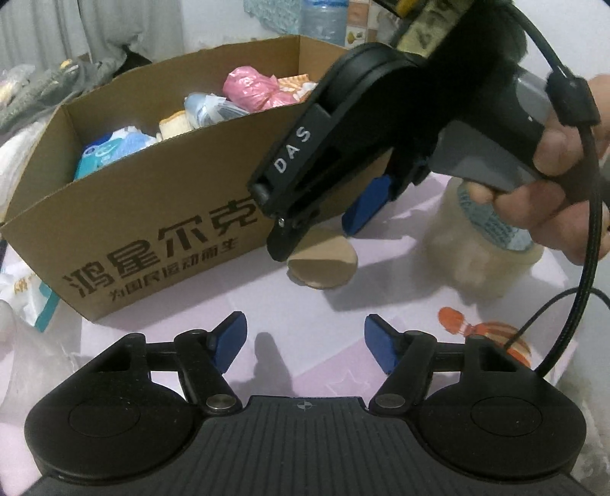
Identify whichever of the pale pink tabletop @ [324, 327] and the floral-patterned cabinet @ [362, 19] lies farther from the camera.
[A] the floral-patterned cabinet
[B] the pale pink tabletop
A
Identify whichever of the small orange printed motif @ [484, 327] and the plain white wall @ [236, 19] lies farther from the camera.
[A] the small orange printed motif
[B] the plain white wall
B
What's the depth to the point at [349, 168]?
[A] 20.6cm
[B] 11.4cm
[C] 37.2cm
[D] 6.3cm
B
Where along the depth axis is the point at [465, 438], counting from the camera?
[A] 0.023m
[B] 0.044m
B
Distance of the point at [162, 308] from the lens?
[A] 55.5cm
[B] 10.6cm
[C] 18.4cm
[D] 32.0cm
C
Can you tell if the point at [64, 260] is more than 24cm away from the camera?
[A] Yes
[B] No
B
